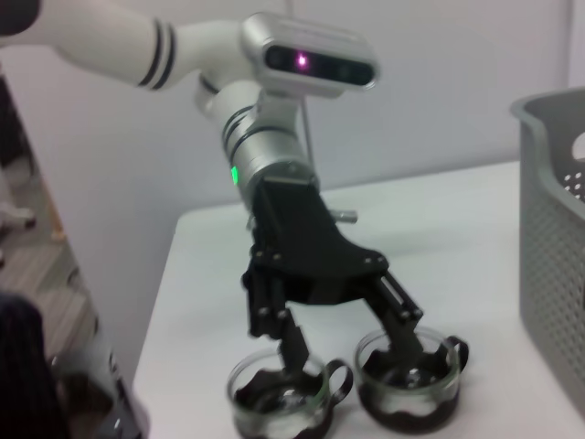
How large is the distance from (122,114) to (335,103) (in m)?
0.301

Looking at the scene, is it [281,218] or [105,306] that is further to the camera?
[105,306]

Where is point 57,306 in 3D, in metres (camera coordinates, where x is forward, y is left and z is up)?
(2.173, 0.938, -0.329)

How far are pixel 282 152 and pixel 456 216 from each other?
14.38 inches

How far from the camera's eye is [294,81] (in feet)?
1.259

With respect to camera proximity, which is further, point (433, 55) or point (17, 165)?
point (17, 165)

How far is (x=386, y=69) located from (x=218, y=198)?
309mm

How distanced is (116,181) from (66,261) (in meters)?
1.880

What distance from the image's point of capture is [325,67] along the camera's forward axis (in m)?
0.383

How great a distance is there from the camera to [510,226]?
656 mm

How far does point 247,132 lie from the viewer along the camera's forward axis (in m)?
0.416

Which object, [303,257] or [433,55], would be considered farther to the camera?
[433,55]

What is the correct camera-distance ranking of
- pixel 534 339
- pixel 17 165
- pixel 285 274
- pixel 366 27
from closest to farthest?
1. pixel 285 274
2. pixel 534 339
3. pixel 366 27
4. pixel 17 165

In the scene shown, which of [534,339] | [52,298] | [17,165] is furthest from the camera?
[17,165]

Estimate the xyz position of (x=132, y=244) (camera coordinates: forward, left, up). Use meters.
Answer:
(0.889, 0.266, -0.036)

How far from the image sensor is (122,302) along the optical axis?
94.3 cm

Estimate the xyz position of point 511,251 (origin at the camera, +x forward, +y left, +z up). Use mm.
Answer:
(604, -231, -32)

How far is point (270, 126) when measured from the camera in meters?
0.418

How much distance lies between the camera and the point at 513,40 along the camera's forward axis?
0.763 meters

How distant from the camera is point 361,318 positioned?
530 millimetres

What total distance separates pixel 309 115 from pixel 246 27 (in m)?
0.414

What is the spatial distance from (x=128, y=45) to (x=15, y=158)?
3.125m

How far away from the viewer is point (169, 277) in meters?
0.659
